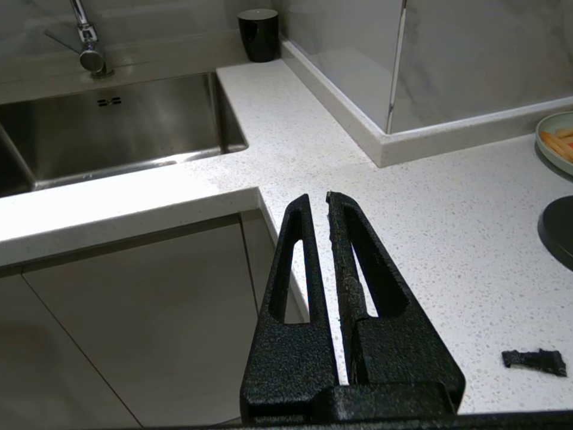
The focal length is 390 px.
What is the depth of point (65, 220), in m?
0.511
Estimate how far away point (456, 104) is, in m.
0.554
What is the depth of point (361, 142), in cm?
60.0
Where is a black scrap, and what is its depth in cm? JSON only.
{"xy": [544, 360], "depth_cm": 33.5}
